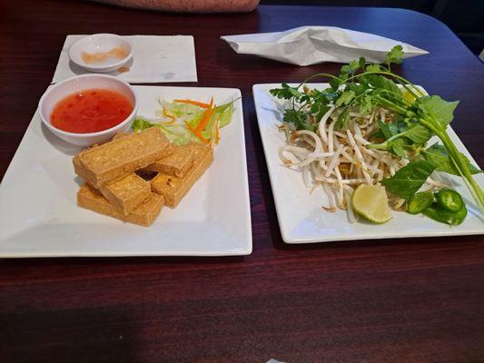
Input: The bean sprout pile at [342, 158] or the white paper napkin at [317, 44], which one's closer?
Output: Closer: the bean sprout pile
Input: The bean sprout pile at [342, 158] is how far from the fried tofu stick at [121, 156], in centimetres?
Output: Looks like 20.4 centimetres.
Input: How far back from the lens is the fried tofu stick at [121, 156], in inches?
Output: Roughly 16.8 inches.
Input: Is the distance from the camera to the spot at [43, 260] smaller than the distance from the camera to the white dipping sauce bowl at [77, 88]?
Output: Yes
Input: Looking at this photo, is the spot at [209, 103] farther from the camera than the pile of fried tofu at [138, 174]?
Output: Yes
